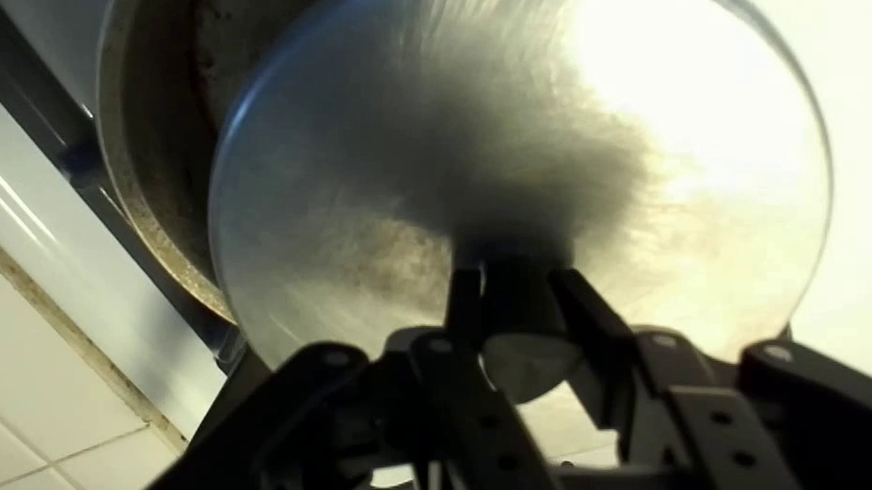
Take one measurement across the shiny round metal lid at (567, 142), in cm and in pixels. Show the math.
True size ~ 13.3 cm
Edges: (218, 149), (824, 137)
Apparent size = sqrt((824 - 218)**2 + (149 - 137)**2) = 606 px
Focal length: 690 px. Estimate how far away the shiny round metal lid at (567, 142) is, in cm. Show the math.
Distance = focal length * true size / apparent size = 690 * 13.3 / 606 = 15.1 cm
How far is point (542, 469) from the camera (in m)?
0.087
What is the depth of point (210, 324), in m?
0.322
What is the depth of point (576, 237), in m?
0.162
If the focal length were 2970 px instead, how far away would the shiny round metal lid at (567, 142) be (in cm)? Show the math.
Distance = focal length * true size / apparent size = 2970 * 13.3 / 606 = 65.2 cm
